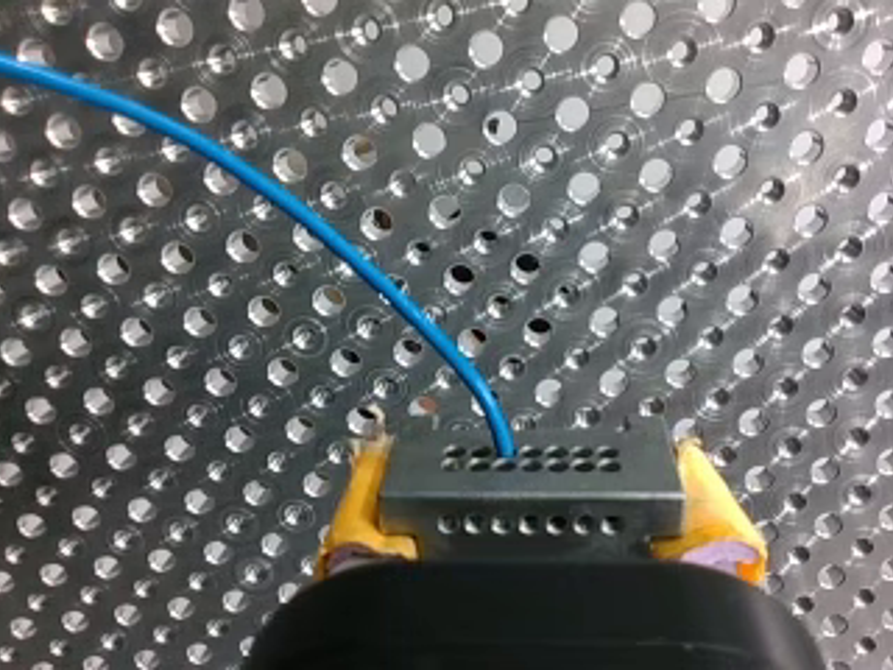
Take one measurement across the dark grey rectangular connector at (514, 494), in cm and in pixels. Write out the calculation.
Real span ≈ 4.1 cm
Edge pixels: (380, 500), (681, 488)
Span in the image = √((681 − 380)² + (500 − 488)²) = 301 px
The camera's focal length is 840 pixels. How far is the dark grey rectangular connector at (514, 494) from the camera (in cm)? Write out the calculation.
Distance from the camera = focal length × real span ÷ span in the image = 840 × 4.1 ÷ 301 = 11.4 cm
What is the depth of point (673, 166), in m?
0.232
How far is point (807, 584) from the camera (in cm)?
28.1
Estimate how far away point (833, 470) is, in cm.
26.5
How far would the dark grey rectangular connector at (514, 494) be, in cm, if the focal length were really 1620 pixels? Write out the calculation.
Distance from the camera = focal length × real span ÷ span in the image = 1620 × 4.1 ÷ 301 = 22.1 cm
